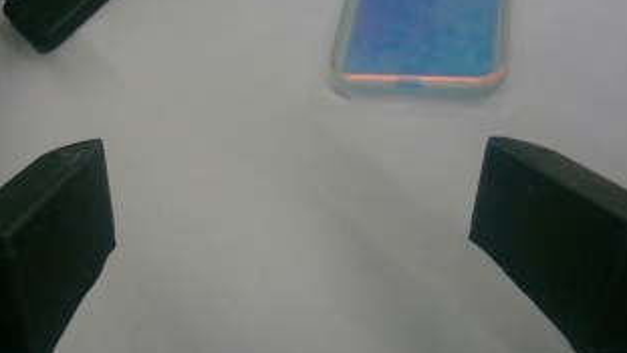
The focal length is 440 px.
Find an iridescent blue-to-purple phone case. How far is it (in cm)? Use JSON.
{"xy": [420, 37], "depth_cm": 20.4}
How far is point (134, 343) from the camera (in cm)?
17.9
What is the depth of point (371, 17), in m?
0.219
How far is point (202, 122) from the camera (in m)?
0.222
